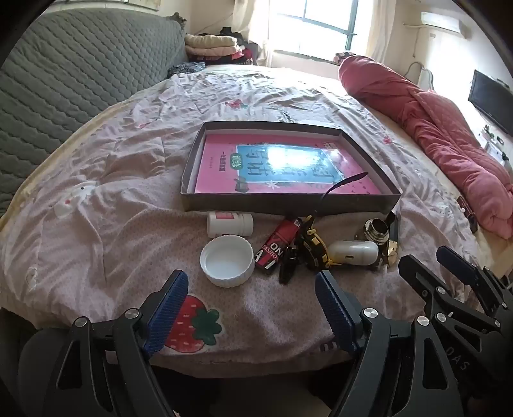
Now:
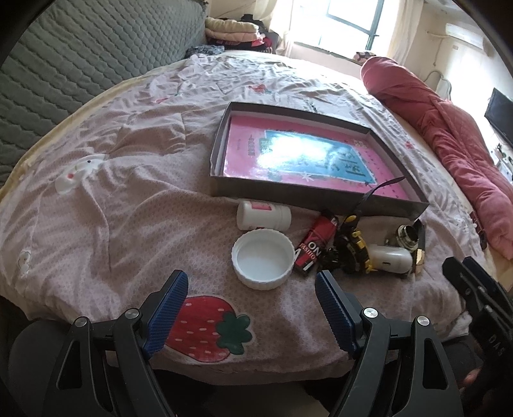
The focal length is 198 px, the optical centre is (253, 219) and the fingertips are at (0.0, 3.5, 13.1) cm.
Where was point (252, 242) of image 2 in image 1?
[218, 247]
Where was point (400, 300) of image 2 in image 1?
[371, 291]
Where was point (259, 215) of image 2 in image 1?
[224, 223]
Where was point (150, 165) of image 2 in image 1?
[134, 188]
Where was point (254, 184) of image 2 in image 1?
[221, 197]
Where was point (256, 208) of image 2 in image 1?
[221, 217]
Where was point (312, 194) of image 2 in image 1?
[276, 201]
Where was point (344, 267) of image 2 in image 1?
[308, 264]
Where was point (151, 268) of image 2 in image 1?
[137, 274]
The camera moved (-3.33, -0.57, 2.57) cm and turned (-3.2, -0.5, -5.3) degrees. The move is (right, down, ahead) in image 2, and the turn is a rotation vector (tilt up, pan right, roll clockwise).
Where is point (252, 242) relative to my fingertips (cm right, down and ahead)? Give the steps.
Same point in image 1: (218, 247)
Lens distortion: small
Without the rotation = (218, 247) rotated by (3.2, 0.5, 5.3) degrees = (218, 233)
Parallax in x = 218 - 252 = -34 px
Pixels from centre = 218 - 253 = -35 px
Depth = (focal length · move right - pixels from centre · move ahead) / parallax = (198 · (-3.33) - (-35) · 2.57) / (-34) = (-659.34 - (-89.95)) / (-34) = -569.39 / (-34) = 16.7 cm
Right of the camera = (x - centre x) · depth / focal length = (252 - 253) · 16.7 / 198 = -0.1 cm
Down from the camera = (y - centre y) · depth / focal length = (242 - 219) · 16.7 / 198 = 1.9 cm
Offset = (right, down, depth) - fingertips = (-0.1, 1.9, 16.7) - (0.0, 3.5, 13.1) = (-0.1, -1.6, 3.6) cm
Between the fingers? no
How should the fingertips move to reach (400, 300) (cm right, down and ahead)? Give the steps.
Same point in image 1: (371, 291)
Lens distortion: too large to triangulate
Depth by eye ≈ 15.1 cm
Right of the camera ≈ 15.4 cm
Down from the camera ≈ 8.3 cm
Offset = (right, down, depth) - fingertips = (15.4, 8.3, 15.1) - (0.0, 3.5, 13.1) = (15.4, 4.8, 2.0) cm
Between the fingers? no
